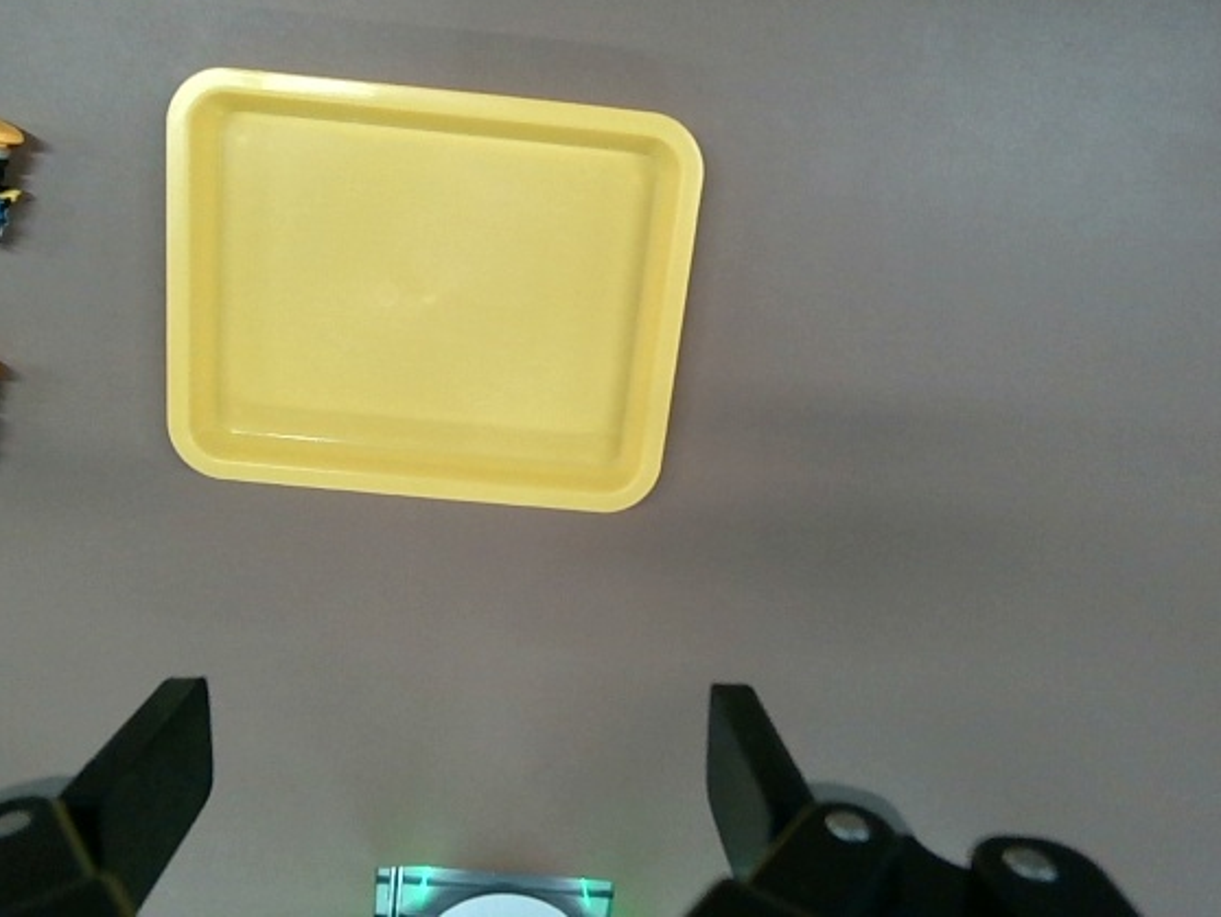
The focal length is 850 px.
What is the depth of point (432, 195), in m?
0.558
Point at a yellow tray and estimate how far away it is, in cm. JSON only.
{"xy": [421, 292], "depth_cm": 57.4}
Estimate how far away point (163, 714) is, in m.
0.133
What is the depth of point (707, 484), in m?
0.612
